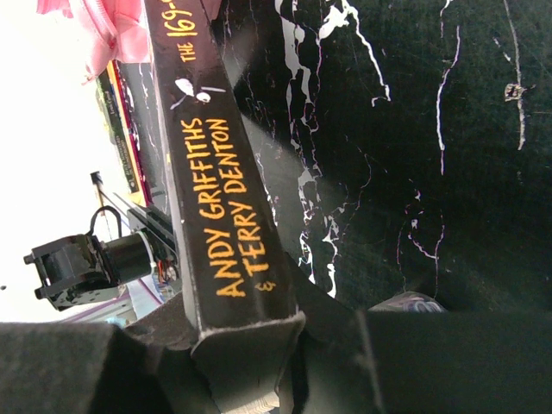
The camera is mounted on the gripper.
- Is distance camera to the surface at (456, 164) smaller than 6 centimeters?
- no
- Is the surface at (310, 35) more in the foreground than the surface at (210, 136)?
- no
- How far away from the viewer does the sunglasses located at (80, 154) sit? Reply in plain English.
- I can't spot any sunglasses.
